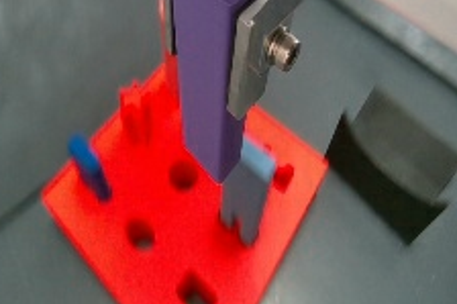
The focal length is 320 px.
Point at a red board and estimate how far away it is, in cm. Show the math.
Location: (160, 245)
Opposite edges: (94, 137), (267, 283)
Apparent size = sqrt((267 - 94)**2 + (283 - 137)**2) = 226 px
True size ~ 23.0 cm
Depth = focal length * true size / apparent size = 320 * 23.0 / 226 = 32.6 cm
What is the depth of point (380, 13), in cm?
52.8
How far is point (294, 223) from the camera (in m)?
0.331
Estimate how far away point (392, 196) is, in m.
0.357
